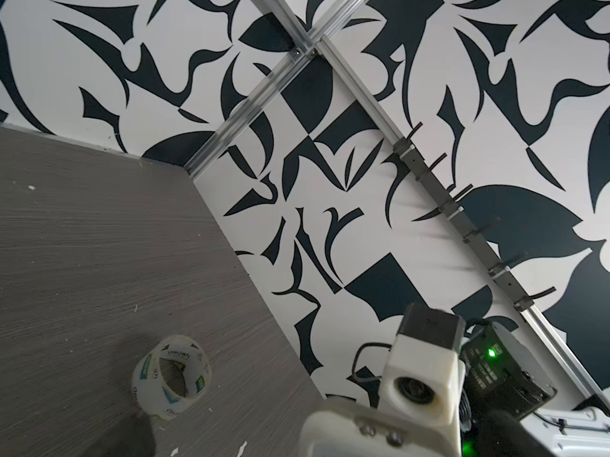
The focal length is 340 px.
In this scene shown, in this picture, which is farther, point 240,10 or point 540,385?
point 240,10

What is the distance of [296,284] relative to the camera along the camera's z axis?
33.09 inches

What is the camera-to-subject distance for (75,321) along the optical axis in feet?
1.37

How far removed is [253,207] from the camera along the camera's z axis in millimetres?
885

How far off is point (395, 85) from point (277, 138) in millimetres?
299

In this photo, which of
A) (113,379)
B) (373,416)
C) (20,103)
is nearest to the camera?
(373,416)

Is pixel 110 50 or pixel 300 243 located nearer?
pixel 110 50

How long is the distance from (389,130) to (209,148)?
0.46 metres

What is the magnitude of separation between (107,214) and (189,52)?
324mm

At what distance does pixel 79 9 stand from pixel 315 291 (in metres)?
0.64

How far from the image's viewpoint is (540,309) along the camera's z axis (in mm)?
652

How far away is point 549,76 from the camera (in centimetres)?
65.9

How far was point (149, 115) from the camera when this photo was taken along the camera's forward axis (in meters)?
0.72

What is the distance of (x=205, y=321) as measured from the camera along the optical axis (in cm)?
59.5

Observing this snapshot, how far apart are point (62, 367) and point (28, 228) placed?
182 mm

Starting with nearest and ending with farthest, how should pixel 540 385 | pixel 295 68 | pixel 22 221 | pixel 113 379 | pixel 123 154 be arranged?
1. pixel 540 385
2. pixel 113 379
3. pixel 22 221
4. pixel 123 154
5. pixel 295 68

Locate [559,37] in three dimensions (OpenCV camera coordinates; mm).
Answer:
(489, -342, 654)

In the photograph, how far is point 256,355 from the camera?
2.125 ft

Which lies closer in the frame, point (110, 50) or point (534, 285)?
point (110, 50)

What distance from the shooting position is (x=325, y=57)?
0.81m

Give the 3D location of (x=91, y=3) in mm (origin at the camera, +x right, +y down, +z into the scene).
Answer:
(-303, -298, 501)

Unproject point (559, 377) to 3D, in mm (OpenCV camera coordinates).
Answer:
(492, 271, 639)

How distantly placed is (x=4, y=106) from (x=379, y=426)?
68.2 cm
